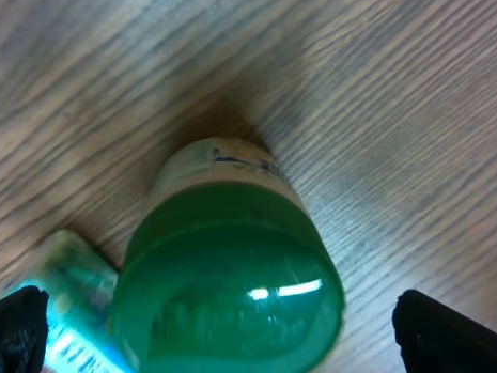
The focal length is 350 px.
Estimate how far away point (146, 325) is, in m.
0.096
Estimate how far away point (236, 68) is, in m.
0.153
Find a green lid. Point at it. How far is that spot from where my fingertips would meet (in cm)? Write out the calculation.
Where the fingertips would meet: at (229, 306), depth ≈ 9.5 cm
Green lid: at (229, 297), depth ≈ 9.4 cm
Ahead = object depth - fingertip depth = 9.4 - 9.5 = -0.1 cm
Right of the fingertips ≈ 0.0 cm
Down from the fingertips ≈ -0.3 cm
Total distance = √(ahead² + right² + down²) = √((-0.1)² + 0.0² + (-0.3)²) = 0.3 cm
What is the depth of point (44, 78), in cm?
15.0
